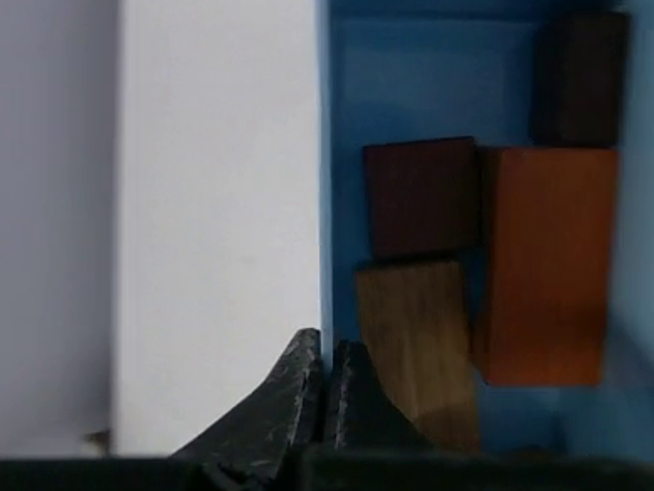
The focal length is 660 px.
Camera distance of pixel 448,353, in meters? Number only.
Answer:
0.166
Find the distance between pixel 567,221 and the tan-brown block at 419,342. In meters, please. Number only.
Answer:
0.046
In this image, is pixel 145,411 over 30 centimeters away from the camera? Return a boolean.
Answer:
true
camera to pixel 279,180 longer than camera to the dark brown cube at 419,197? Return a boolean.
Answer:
true
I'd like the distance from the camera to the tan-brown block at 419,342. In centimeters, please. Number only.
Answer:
16.5
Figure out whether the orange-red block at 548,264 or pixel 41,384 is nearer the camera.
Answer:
orange-red block at 548,264
